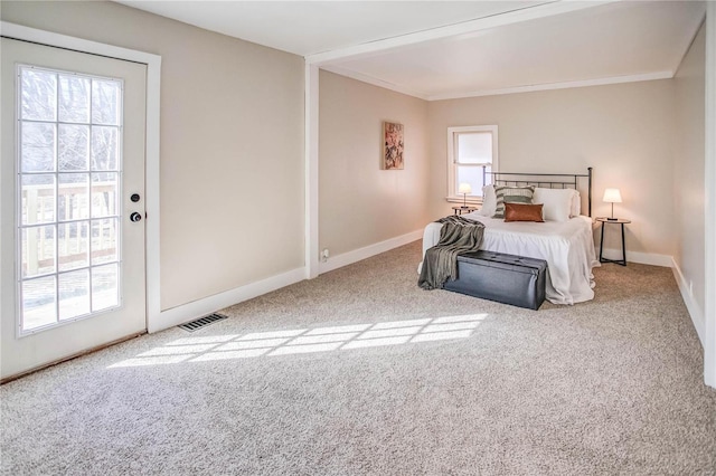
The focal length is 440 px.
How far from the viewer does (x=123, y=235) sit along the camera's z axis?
3244 millimetres

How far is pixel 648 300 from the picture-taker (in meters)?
4.22

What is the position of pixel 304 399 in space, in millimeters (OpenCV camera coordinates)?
(-305, 927, 2496)

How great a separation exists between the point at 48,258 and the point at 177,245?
94 centimetres

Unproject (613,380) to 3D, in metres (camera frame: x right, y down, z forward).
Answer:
(1.57, 0.88, 2.68)

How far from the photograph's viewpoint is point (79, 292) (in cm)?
303

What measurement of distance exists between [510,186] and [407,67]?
98.0 inches

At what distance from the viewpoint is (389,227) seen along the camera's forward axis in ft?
21.6

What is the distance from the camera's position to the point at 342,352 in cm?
311

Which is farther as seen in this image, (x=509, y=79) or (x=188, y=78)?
(x=509, y=79)

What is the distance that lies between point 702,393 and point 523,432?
121 cm

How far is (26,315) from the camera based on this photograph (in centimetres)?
277

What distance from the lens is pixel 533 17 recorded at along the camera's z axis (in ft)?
10.5

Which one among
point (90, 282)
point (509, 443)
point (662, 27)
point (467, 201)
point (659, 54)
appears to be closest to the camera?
point (509, 443)

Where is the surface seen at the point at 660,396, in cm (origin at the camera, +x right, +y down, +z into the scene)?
(173, 91, 249)

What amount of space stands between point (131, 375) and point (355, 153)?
384cm

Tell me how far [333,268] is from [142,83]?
2979 mm

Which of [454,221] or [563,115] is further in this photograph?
[563,115]

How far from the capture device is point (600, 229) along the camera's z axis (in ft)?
19.6

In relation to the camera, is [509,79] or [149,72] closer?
[149,72]

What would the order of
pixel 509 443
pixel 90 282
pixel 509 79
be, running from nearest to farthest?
pixel 509 443, pixel 90 282, pixel 509 79

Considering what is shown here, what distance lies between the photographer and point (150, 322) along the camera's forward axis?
11.4 feet

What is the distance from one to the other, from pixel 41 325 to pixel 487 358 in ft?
9.77
